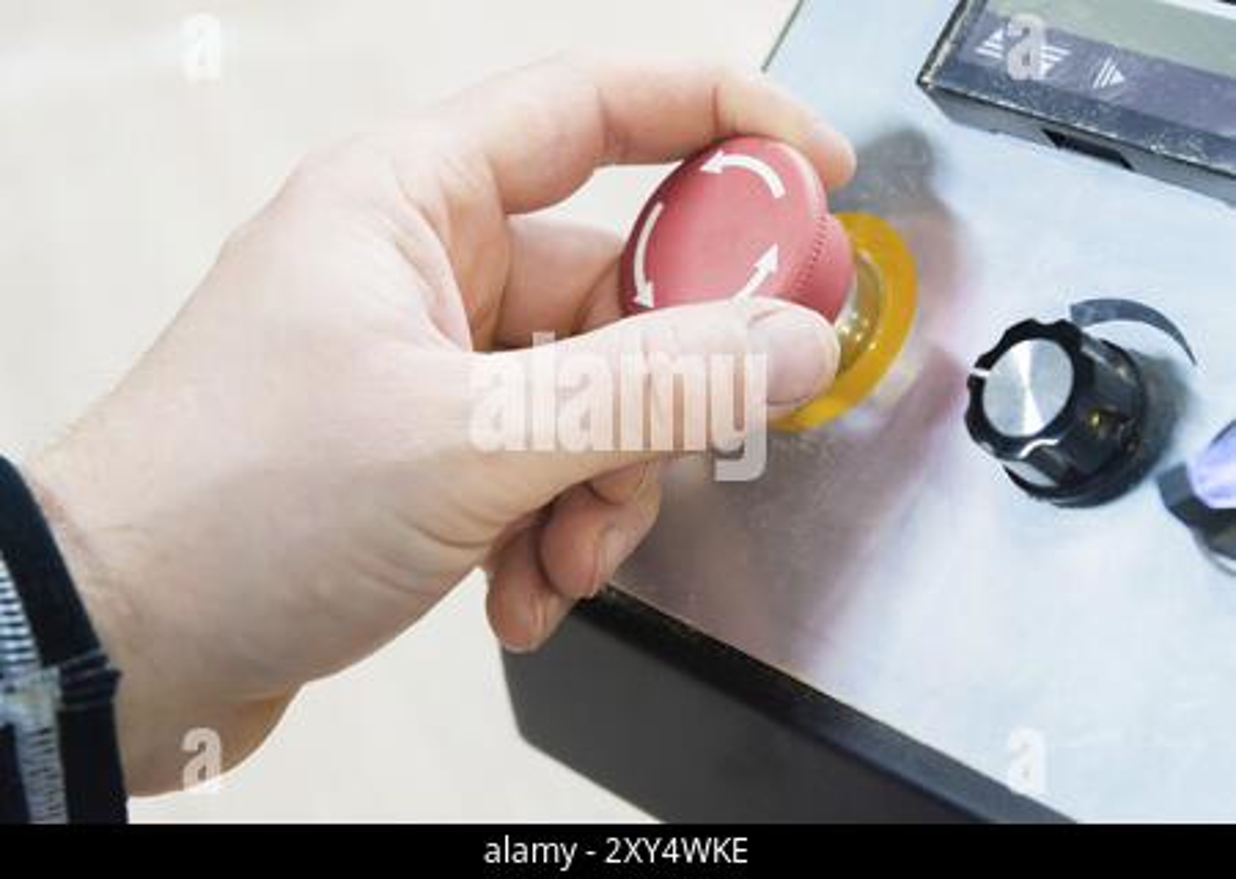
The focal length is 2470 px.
**Question:** How far from the camera would you say the red emergency stop button located at x=740, y=234 is?
**Answer:** 49.3 centimeters.

**Question:** Looking at this photo, what's the depth of the point at x=289, y=649?
**Answer:** 50.2 centimeters.

**Question:** Depth of the point at x=317, y=50 from the viewer?
**Answer:** 69.1 centimeters.

